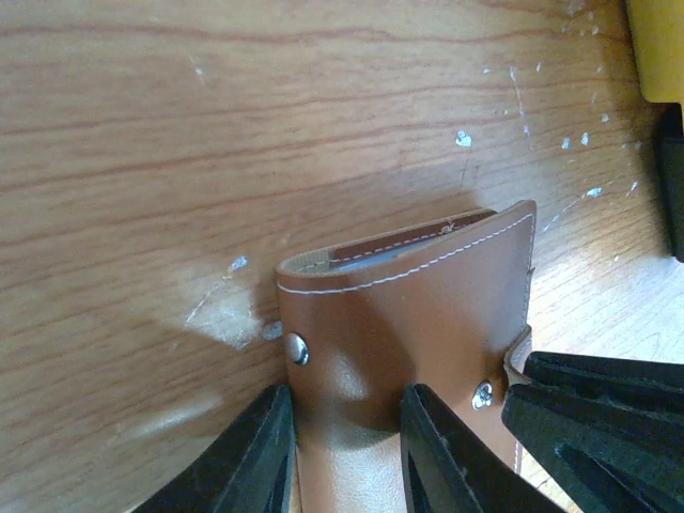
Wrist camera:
Query: depth of point <556, 174>
Result: 14.0cm
Query: Determine whether point <586, 206> is located at a distance greater than 20cm from the camera.
Result: no
Query: How far off is point <264, 450> from point <556, 174>?
Result: 12.5cm
Query: Where along the depth axis is point <208, 157>, counting from the camera?
Result: 7.3cm
Query: Give the depth of point <264, 450> relative to the camera.
Result: 7.2cm
Query: Distance from camera to point <186, 266>: does it exceed 14cm?
Result: no
